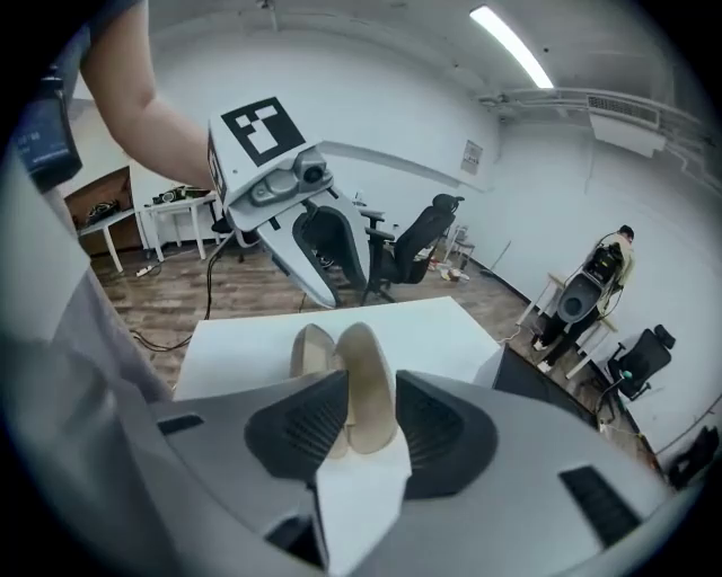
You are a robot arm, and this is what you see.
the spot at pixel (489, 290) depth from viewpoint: 226 cm.
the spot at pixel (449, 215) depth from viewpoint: 105 cm.
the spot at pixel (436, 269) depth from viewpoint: 253 cm.
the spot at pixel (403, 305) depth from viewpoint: 39 cm.
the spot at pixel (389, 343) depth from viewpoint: 30 cm.
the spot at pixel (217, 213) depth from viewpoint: 160 cm.
